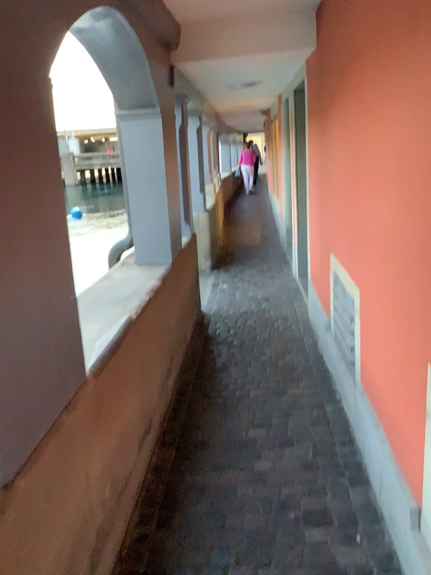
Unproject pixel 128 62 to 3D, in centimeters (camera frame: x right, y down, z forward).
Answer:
(-46, -119, 270)

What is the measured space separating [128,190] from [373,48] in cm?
180

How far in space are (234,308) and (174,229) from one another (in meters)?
1.10

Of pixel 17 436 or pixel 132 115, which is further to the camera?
pixel 132 115

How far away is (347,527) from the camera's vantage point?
1.92 m

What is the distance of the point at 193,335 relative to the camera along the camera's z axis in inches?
156

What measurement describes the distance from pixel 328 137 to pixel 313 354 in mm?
1449

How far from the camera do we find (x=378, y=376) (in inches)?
71.9

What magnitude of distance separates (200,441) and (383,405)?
1.08 m

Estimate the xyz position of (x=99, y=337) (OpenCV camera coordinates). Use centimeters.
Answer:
(-44, 19, 195)

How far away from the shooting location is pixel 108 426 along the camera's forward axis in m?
1.83

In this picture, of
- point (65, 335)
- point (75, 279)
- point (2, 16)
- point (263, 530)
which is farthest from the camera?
point (75, 279)

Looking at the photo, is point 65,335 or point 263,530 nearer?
point 65,335

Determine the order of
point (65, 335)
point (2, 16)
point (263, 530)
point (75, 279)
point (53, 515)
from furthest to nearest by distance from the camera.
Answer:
point (75, 279) → point (263, 530) → point (65, 335) → point (53, 515) → point (2, 16)

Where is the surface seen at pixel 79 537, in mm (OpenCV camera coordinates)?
(-403, 743, 1531)

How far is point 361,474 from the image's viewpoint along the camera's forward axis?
2.20m

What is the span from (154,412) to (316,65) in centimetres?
219

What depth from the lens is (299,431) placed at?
2580mm

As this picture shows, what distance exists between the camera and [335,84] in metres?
2.58

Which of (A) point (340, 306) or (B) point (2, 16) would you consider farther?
(A) point (340, 306)

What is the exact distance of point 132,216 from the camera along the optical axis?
3262 mm

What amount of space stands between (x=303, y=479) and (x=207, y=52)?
273 centimetres

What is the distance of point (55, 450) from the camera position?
4.50 ft
